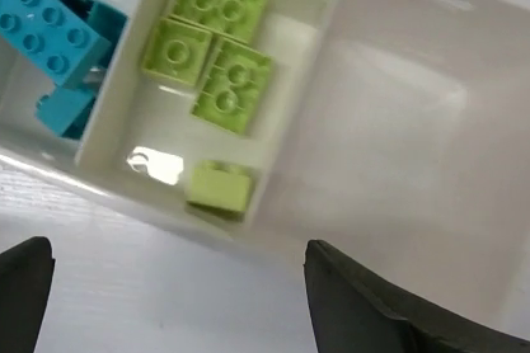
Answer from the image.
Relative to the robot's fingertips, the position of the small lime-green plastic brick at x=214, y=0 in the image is higher.
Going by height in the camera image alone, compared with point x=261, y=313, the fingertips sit higher.
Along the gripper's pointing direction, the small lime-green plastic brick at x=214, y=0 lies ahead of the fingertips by 17.3 centimetres.
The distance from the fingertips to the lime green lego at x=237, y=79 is 15.3 centimetres.
